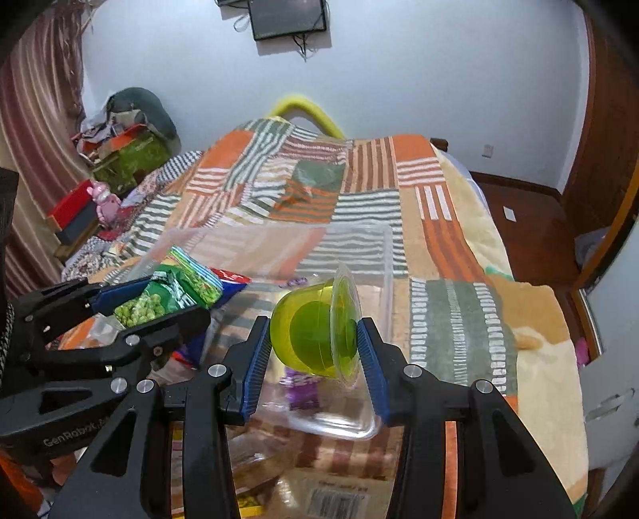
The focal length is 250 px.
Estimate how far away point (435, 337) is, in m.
0.18
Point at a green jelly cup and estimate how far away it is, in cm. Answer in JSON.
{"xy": [314, 321], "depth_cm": 9.6}
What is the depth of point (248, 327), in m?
0.23
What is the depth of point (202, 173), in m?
0.59
